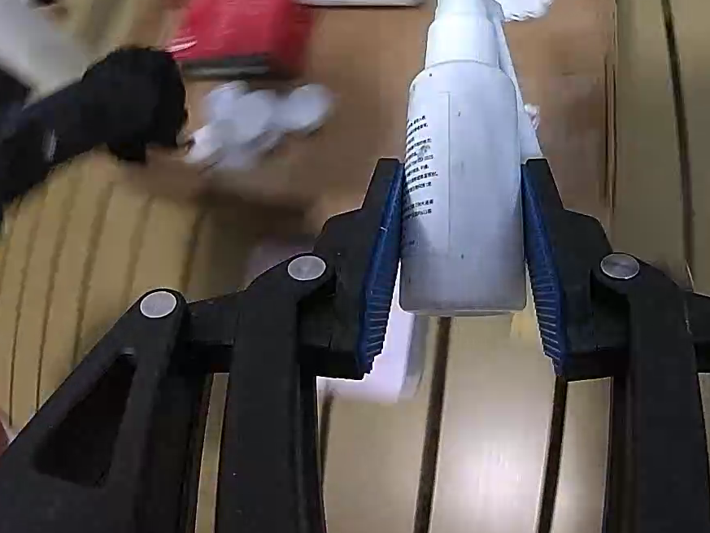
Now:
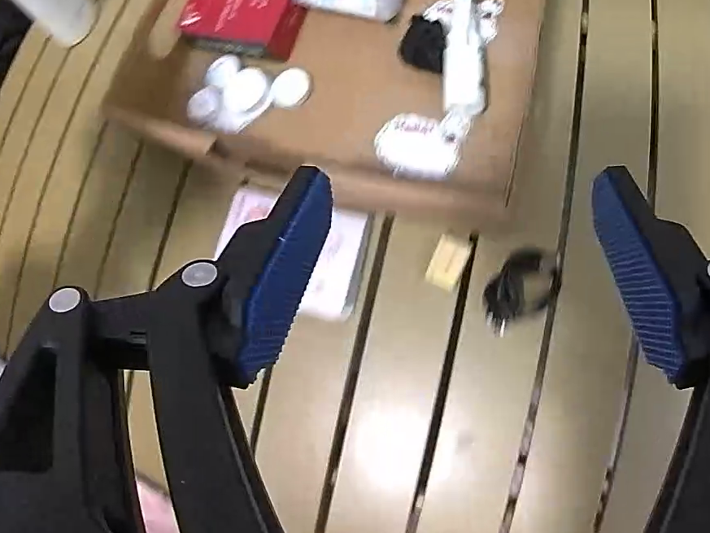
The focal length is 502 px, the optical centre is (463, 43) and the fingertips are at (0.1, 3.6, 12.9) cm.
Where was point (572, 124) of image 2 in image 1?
[673, 97]
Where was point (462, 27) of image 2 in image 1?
out of view
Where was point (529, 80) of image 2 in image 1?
[606, 49]
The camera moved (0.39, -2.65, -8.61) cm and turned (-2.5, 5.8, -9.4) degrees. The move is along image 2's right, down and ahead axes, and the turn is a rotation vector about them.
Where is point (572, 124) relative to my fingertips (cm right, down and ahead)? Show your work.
Same point in image 1: (673, 97)
Lens distortion: too large to triangulate
Depth by eye ≈ 35.1 cm
Right of the camera ≈ 7.8 cm
Down from the camera ≈ 5.8 cm
Offset = (right, down, depth) - fingertips = (7.8, 5.8, 35.1) - (0.1, 3.6, 12.9) = (7.7, 2.2, 22.2) cm
Is that point where the fingertips would close? no
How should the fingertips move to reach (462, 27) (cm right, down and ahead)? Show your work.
Same point in image 1: out of view, so can't triangulate
Depth by eye ≈ 36.4 cm
Right of the camera = (x - centre x) · depth / focal length = (462 - 463) · 36.4 / 502 = -0.1 cm
Down from the camera = (y - centre y) · depth / focal length = (27 - 43) · 36.4 / 502 = -1.2 cm
Offset = (right, down, depth) - fingertips = (-0.1, -1.2, 36.4) - (0.1, 3.6, 12.9) = (-0.2, -4.8, 23.5) cm
Is that point where the fingertips would close? no
